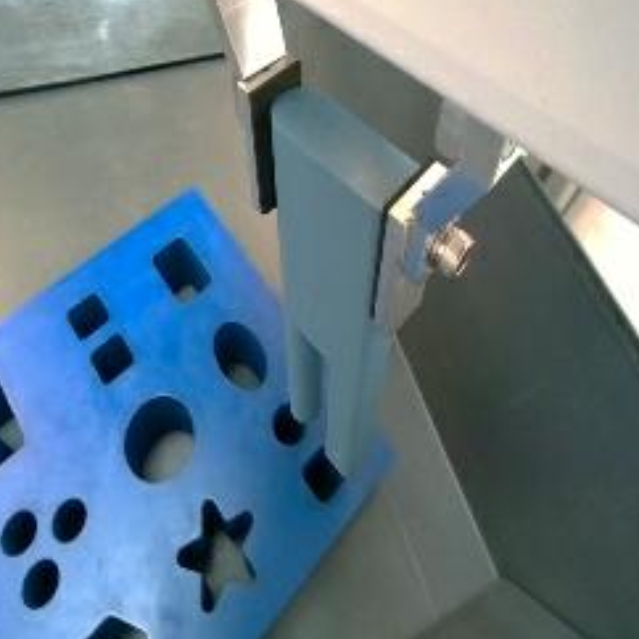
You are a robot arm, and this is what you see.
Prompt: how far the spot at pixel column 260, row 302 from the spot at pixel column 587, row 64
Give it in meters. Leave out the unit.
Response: 0.261

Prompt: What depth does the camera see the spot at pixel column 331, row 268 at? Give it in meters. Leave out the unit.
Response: 0.145

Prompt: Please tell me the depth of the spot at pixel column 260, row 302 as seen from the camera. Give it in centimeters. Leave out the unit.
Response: 30.7

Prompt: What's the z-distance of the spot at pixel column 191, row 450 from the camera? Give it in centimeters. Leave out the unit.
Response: 30.1

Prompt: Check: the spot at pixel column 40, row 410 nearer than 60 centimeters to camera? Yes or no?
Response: Yes.

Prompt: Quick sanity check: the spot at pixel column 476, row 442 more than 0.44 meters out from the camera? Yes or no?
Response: No.

